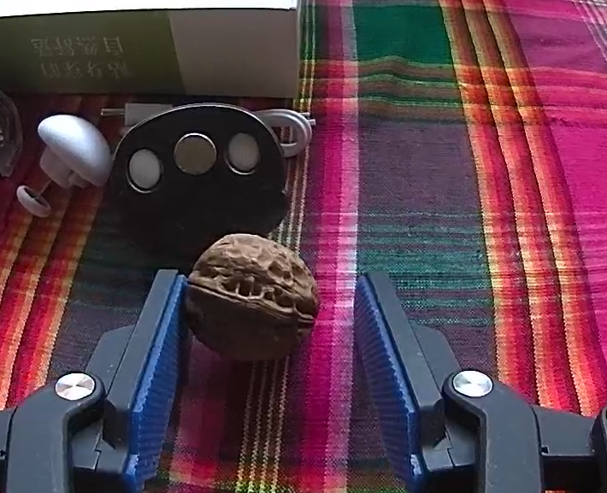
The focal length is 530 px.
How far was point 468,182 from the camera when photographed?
0.151 m

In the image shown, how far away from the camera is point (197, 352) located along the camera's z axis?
125mm

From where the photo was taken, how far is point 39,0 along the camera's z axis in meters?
0.199

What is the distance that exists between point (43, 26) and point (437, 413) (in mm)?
150

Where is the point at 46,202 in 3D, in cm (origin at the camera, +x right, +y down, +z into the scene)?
(-7.8, -1.1, 14.6)

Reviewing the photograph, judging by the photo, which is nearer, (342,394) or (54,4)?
(342,394)

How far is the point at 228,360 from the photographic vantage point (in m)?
0.125

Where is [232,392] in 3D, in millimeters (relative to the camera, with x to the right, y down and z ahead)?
(-16, 35, 121)

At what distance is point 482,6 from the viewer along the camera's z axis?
0.195 meters

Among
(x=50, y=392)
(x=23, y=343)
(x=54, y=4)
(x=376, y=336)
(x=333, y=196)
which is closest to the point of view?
(x=50, y=392)

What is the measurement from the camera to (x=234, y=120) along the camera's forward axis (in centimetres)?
13.4

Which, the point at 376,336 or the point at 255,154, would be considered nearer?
the point at 376,336

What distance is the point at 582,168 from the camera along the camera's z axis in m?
0.153

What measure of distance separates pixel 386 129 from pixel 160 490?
0.398 ft

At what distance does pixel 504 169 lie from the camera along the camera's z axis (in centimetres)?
15.3

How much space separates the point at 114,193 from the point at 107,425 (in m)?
0.071

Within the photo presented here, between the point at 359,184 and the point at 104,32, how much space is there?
0.292 ft

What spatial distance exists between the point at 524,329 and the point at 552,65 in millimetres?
109

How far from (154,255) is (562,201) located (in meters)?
0.121

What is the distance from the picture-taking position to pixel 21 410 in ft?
0.236

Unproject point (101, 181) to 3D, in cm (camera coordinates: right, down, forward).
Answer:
(-5.7, -1.7, 14.0)

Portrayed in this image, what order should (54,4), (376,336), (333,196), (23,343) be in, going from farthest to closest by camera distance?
(54,4) → (333,196) → (23,343) → (376,336)

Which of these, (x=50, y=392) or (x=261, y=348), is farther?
(x=261, y=348)
